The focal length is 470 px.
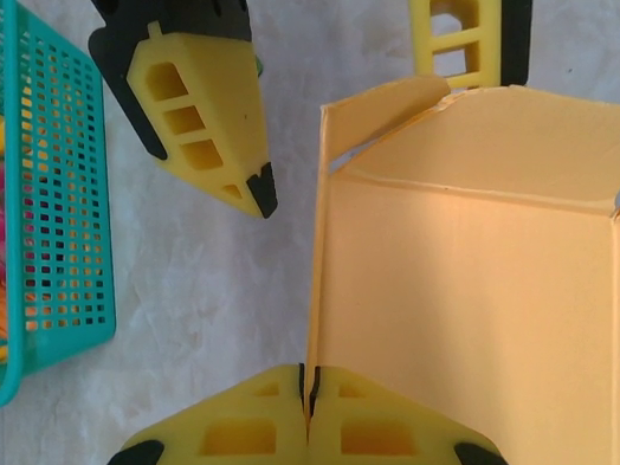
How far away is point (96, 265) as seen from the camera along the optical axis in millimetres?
411

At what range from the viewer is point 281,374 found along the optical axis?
0.088 metres

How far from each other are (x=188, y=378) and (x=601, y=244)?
1.021 ft

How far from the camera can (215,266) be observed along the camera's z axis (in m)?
0.361

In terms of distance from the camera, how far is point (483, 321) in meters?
0.140

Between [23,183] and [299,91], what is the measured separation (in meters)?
0.223

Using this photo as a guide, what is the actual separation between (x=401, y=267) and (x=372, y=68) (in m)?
0.197

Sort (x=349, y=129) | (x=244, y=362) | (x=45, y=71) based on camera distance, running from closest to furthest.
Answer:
1. (x=349, y=129)
2. (x=244, y=362)
3. (x=45, y=71)

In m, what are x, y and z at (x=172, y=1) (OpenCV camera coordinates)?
(-0.034, -0.057, 0.113)

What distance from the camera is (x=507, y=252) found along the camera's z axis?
14.3 centimetres

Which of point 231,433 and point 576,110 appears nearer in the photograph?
point 231,433

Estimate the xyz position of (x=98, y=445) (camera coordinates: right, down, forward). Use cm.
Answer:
(-19.5, 19.7, 42.8)

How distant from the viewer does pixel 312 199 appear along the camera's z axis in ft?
1.031

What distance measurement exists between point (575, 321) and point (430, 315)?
50 mm

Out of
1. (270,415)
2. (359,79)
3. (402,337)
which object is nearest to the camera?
(270,415)

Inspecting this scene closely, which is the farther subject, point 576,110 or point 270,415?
point 576,110

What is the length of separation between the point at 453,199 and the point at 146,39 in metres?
0.096

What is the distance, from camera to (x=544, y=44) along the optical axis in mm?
240

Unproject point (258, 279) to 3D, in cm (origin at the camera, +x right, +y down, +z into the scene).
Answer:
(-3.7, 3.4, 33.6)

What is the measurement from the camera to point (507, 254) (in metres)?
0.143

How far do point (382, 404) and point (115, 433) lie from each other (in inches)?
16.42

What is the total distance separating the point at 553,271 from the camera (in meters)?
0.146

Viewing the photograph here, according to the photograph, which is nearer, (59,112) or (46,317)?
(46,317)
